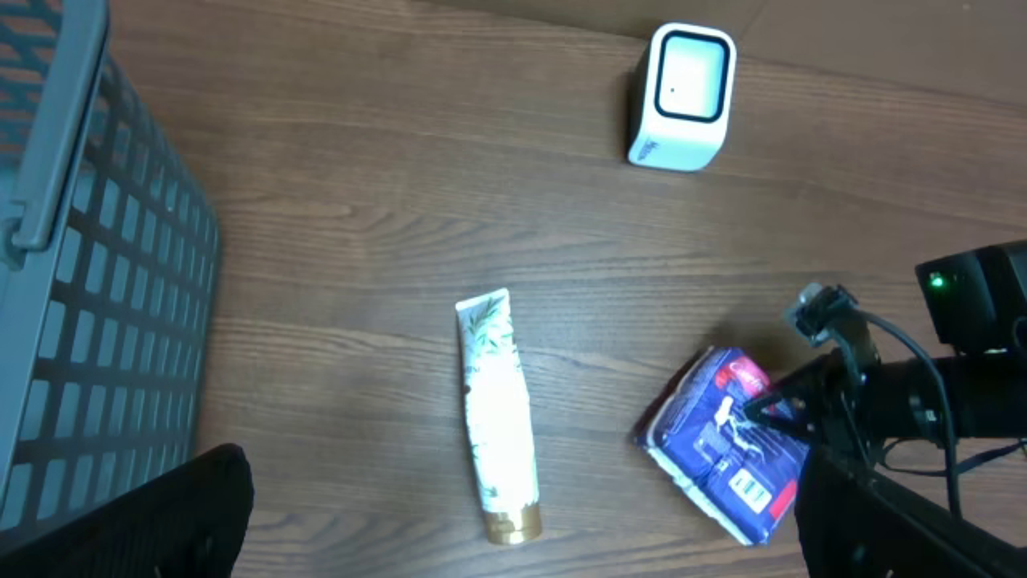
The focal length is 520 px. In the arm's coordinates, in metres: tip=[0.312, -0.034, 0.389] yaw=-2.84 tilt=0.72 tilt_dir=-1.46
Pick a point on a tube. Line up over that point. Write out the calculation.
Tube: pixel (498, 408)
Going straight down, the gripper lands at: (443, 433)
Error right in the picture ~ 0.044 m
Error up in the picture ~ 0.022 m
Picture right, in the arm's axes = (cos(yaw), sin(yaw)) = (cos(-2.84), sin(-2.84)) = (-0.955, -0.297)
Picture up, in the arm's axes = (-sin(yaw), cos(yaw)) = (0.297, -0.955)
Move = error right * picture right + error up * picture up = 0.044 * (-0.955, -0.297) + 0.022 * (0.297, -0.955) = (-0.035, -0.034) m
New position = tip + move = (0.312, -0.034) + (-0.035, -0.034) = (0.277, -0.068) m
Length of the move = sqrt((-0.035)**2 + (-0.034)**2) = 0.049 m
Lined up before the move (within 0.02 m)? 0.049 >= 0.02, so no
